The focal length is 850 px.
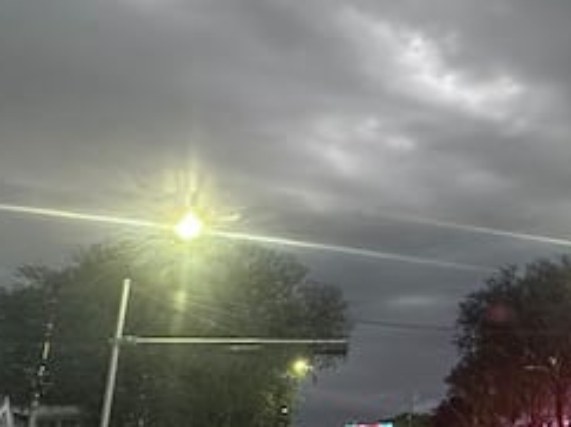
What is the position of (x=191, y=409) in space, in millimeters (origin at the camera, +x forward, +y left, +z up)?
(40401, 3808, -8865)

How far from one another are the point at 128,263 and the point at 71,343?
437 centimetres

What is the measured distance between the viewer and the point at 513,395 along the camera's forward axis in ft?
163

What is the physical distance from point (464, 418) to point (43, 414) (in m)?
35.0

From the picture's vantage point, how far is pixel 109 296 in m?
41.6

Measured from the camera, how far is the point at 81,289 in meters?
42.4

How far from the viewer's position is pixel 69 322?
41099mm

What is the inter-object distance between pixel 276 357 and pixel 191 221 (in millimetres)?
27552

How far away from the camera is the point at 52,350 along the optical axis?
40856 millimetres

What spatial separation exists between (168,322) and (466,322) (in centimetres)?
1979

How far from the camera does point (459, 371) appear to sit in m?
53.9

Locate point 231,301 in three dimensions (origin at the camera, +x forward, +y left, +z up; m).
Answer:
(42.60, 2.21, -4.28)

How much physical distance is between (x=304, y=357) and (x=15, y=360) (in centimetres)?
1349

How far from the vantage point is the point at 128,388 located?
3969 cm

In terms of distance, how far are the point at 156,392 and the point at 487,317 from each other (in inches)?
815

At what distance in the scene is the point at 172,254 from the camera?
42.2 metres

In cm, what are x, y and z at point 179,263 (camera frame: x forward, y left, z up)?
(4212, 446, -243)

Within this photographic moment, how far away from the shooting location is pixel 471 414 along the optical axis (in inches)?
2528
